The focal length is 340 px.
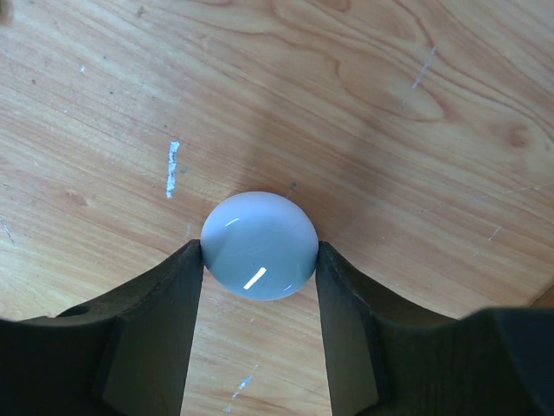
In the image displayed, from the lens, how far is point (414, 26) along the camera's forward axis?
0.110 meters

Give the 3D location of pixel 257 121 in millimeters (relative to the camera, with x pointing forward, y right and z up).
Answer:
(129, -6, 32)

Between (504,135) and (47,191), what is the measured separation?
190mm

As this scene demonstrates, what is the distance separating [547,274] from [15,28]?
0.791 ft

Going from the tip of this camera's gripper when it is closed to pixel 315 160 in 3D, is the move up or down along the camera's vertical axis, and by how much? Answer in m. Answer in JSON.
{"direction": "up", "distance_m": 0.038}

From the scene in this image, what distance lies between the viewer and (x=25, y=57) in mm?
121

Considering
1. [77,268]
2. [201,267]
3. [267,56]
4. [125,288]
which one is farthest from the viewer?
[77,268]

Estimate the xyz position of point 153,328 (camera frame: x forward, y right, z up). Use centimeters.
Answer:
(8.6, -3.1, -3.1)

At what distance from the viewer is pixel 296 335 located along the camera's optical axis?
0.606 feet

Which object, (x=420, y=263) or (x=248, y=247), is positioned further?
(x=420, y=263)

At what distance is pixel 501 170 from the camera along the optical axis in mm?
133

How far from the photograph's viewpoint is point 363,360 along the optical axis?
73mm

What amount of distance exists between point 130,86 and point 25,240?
0.324 feet

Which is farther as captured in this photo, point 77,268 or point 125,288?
point 77,268

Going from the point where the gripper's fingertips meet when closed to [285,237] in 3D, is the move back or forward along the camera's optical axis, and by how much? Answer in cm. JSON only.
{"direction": "back", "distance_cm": 2.1}

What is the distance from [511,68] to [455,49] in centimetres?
2.1

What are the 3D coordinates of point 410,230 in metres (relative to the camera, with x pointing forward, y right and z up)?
(0.148, 0.060, -0.011)

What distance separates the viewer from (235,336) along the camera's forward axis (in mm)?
188

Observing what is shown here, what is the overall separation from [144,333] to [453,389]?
66 millimetres

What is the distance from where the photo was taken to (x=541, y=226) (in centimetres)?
14.4

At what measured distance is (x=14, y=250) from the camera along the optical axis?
16.6cm

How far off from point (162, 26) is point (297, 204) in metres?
0.083

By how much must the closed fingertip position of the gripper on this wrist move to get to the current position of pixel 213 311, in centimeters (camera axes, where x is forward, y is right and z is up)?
(3.0, -2.6, -3.7)

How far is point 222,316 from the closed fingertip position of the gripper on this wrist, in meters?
0.055

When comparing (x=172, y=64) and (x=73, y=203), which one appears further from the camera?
(x=73, y=203)

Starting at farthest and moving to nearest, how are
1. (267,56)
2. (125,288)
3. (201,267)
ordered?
1. (201,267)
2. (267,56)
3. (125,288)

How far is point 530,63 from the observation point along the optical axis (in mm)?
114
